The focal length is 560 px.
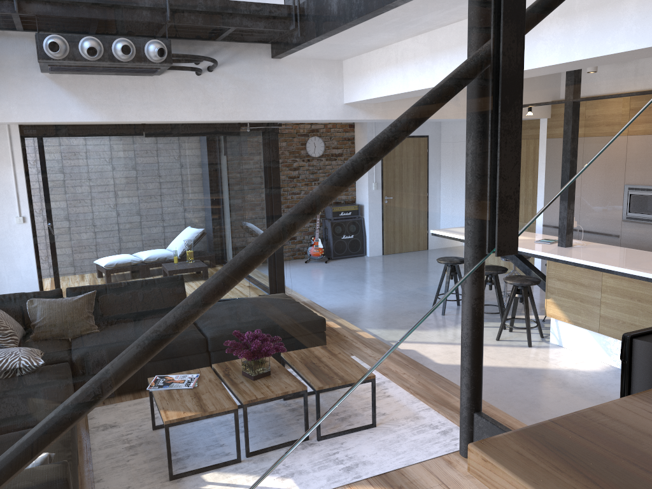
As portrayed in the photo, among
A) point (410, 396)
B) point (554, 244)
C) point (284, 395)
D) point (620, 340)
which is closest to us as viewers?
point (284, 395)

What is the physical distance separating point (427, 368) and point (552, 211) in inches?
151

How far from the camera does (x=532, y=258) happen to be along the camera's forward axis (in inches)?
313

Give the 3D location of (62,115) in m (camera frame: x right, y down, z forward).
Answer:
(-0.18, -0.10, 0.39)

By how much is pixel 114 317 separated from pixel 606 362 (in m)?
5.37

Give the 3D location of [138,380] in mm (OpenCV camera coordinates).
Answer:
(-147, 100, 443)

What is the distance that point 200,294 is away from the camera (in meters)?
0.45

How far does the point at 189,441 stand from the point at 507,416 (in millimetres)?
3809

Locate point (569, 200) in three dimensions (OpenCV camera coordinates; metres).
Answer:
(2.39, -0.51, 5.55)

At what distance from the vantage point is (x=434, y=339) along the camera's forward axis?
576cm

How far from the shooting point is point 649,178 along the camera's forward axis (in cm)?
624

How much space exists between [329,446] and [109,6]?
10.7 ft

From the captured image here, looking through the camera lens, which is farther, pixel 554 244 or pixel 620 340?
pixel 554 244

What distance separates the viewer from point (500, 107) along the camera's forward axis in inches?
21.4

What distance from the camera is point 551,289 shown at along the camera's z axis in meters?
5.38

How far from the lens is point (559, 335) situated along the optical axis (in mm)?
5461

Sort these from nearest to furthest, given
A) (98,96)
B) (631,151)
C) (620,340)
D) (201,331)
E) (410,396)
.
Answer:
1. (98,96)
2. (201,331)
3. (410,396)
4. (620,340)
5. (631,151)

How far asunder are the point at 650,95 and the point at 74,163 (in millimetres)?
603

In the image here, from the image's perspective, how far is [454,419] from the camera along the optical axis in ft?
12.0

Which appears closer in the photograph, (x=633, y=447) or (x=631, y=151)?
(x=633, y=447)

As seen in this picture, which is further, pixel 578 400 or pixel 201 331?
pixel 578 400

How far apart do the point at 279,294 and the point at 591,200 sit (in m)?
7.30

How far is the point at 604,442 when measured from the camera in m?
0.52
